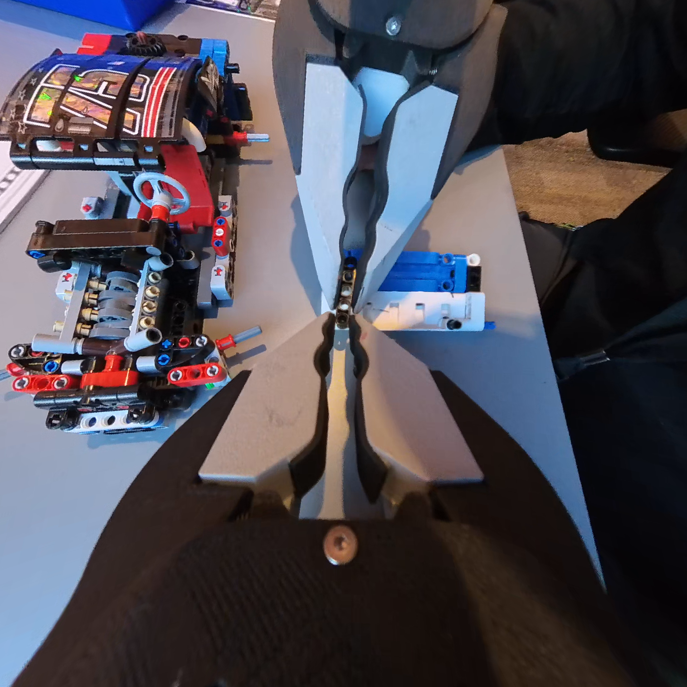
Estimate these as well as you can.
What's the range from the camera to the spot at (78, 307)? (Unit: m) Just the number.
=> 0.132
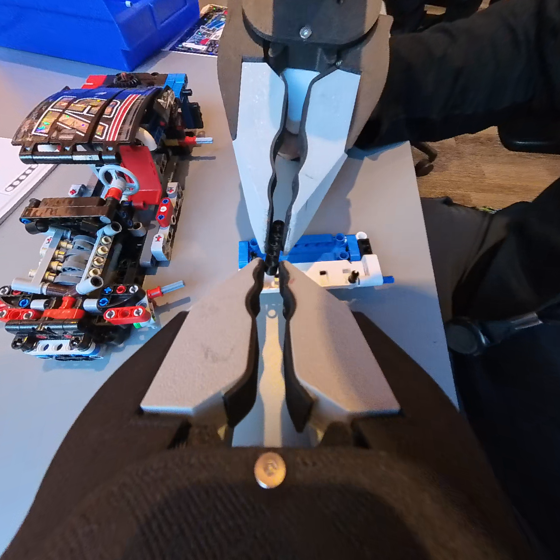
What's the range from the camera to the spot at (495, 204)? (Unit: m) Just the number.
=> 1.139
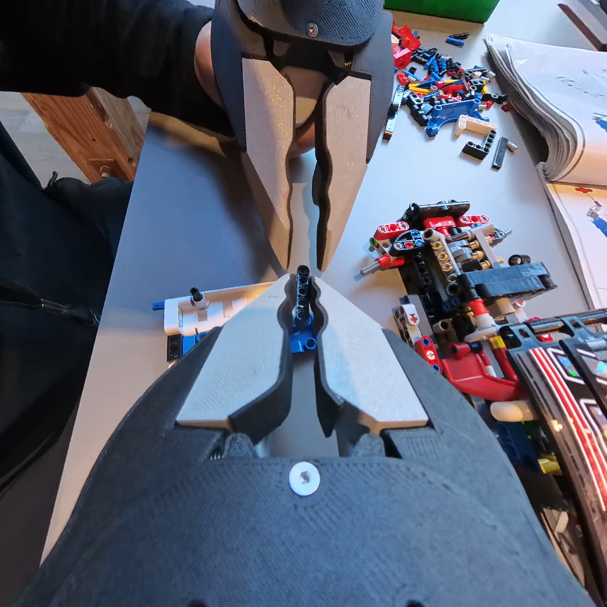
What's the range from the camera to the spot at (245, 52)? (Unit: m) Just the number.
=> 0.121
